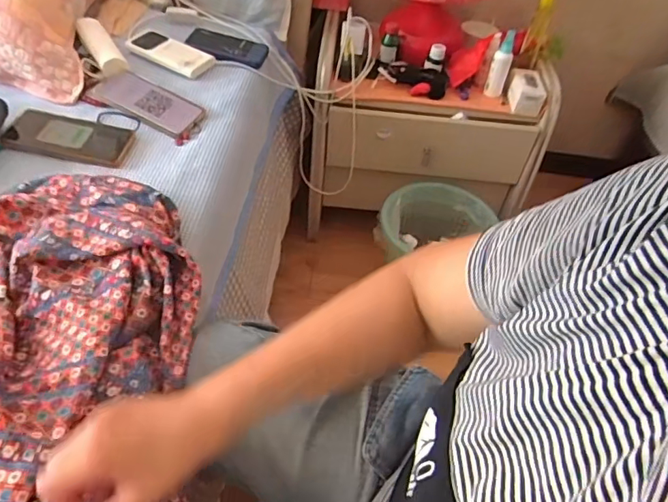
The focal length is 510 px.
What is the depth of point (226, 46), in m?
0.93
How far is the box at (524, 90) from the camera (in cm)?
106.8
